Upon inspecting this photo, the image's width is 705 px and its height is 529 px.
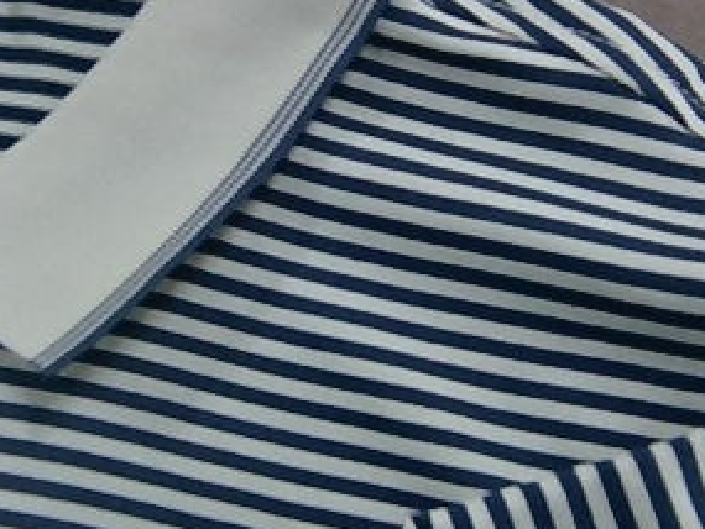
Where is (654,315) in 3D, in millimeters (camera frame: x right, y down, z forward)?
(54, 9, 210)

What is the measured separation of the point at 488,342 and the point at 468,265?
0.015 metres

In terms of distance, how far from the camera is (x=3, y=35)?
8.99 inches

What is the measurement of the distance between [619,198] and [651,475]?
0.051 metres

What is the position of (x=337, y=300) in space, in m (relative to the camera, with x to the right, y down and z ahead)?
(-0.003, 0.007, 0.216)

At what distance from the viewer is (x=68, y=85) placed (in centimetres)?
22.5

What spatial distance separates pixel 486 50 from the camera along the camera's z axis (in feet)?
0.712

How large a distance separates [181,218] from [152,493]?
5.1cm

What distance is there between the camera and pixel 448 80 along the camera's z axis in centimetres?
22.2

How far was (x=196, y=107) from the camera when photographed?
0.219 metres

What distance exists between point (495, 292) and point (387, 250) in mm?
22

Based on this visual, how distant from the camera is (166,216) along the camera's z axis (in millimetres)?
213

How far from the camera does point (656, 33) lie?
22.2 centimetres

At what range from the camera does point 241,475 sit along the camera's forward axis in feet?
0.687

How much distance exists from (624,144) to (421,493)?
0.246 ft

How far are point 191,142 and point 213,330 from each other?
36 millimetres

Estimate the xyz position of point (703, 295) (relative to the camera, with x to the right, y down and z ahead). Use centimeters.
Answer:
(6.1, 0.5, 20.7)

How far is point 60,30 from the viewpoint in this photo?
0.228 metres
